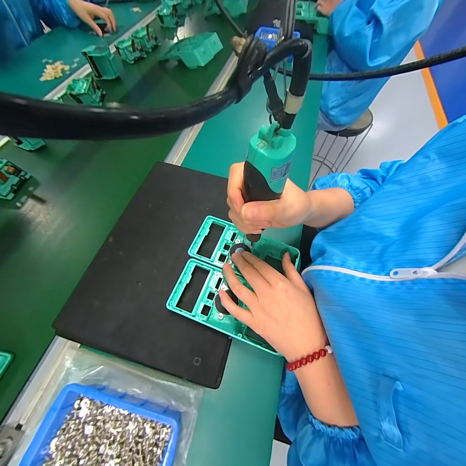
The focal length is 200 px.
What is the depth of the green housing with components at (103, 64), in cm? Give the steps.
Opposite edges: (94, 45), (113, 79)
Physical size ≈ 11.7 cm
Size in the image = √((113 - 94)² + (79 - 45)²) = 39 px
Depth = focal length · physical size / size in the image = 200 · 11.7 / 39 = 60.0 cm
